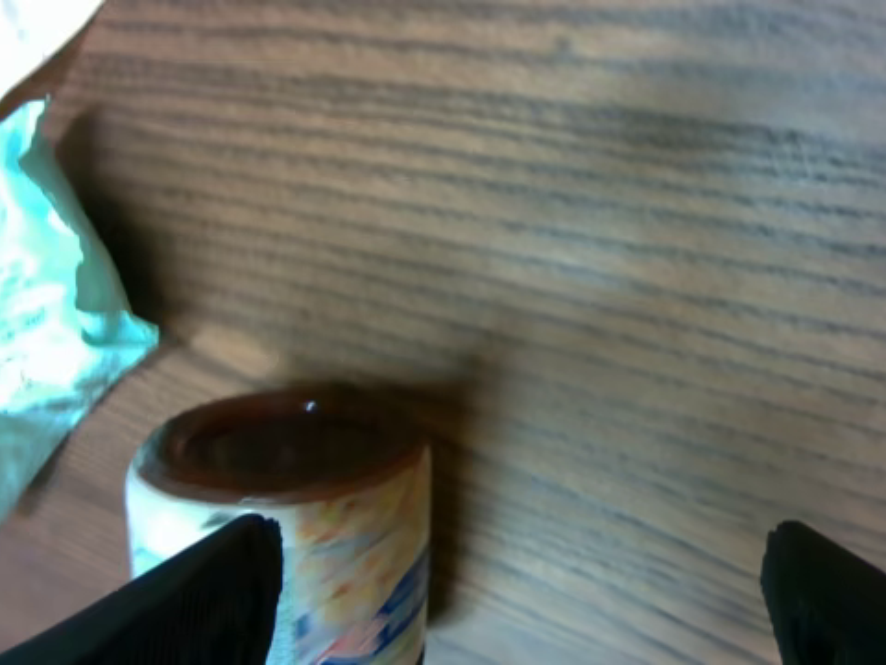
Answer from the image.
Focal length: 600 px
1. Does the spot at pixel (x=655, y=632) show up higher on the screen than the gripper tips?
no
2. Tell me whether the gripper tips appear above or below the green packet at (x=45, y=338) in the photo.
below
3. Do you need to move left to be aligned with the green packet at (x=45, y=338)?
yes
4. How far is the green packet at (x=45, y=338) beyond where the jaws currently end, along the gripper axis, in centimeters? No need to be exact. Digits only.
6
